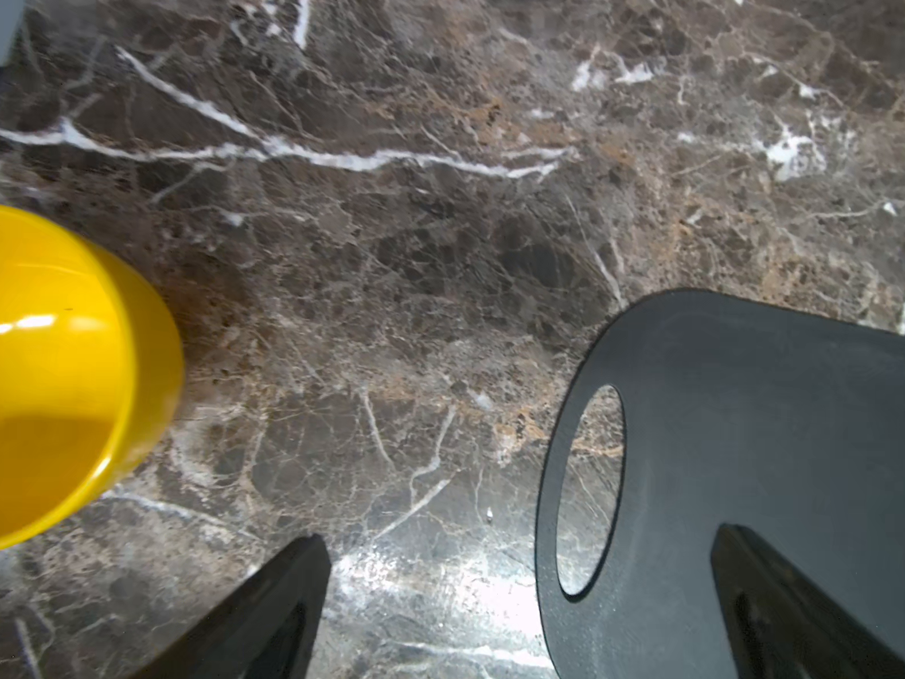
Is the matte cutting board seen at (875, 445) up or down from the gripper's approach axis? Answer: Down.
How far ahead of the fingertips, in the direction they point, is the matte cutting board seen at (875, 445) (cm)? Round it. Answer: 10 cm.
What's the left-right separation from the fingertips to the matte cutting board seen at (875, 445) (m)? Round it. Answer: Right 0.20 m.
